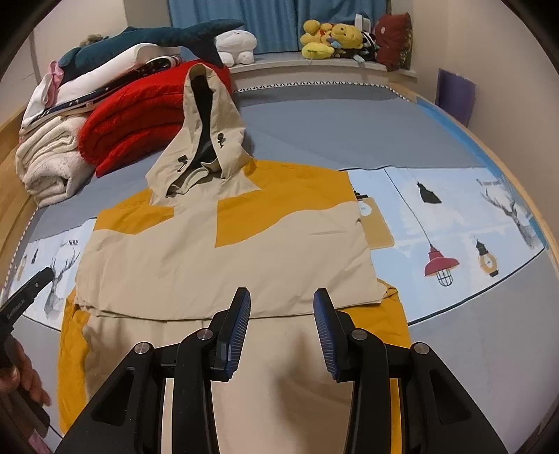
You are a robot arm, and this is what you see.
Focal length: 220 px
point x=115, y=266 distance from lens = 30.4 centimeters
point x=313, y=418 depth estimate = 17.0 centimeters
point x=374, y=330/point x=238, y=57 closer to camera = Point x=374, y=330
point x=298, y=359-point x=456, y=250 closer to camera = Point x=298, y=359
